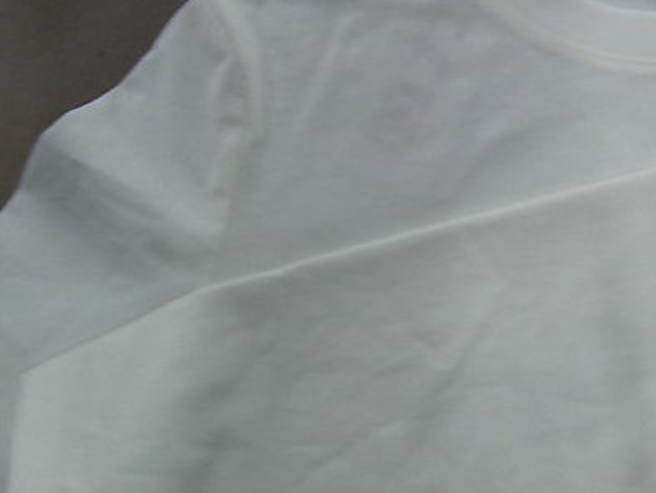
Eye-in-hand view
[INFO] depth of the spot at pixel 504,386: 292 millimeters
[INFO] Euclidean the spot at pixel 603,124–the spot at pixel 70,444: 257 millimeters
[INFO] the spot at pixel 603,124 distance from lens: 297 millimeters
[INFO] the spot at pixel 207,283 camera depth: 327 millimeters
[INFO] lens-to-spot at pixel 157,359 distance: 328 millimeters
